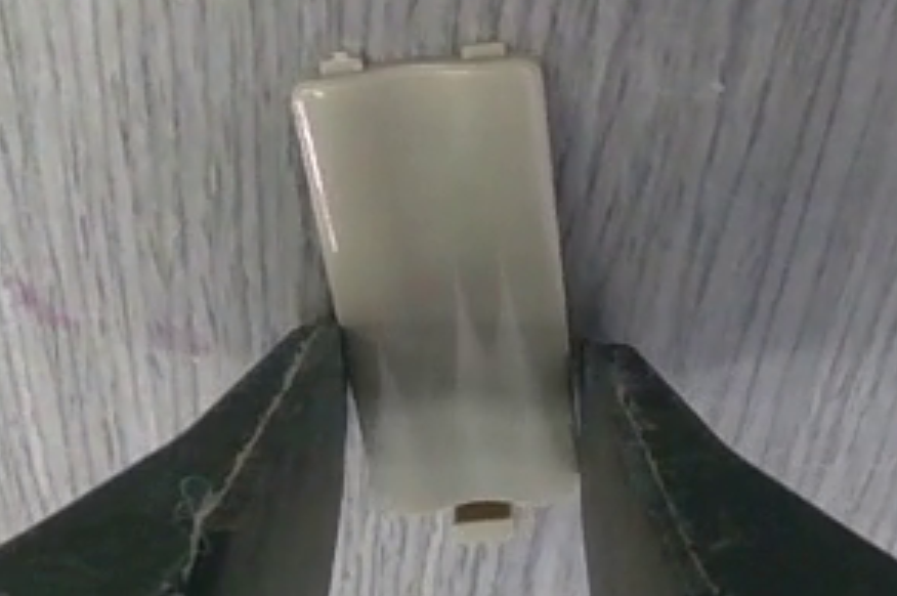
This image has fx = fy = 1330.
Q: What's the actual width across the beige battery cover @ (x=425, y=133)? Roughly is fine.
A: 23 millimeters.
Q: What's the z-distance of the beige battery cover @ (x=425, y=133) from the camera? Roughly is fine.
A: 129 millimeters.
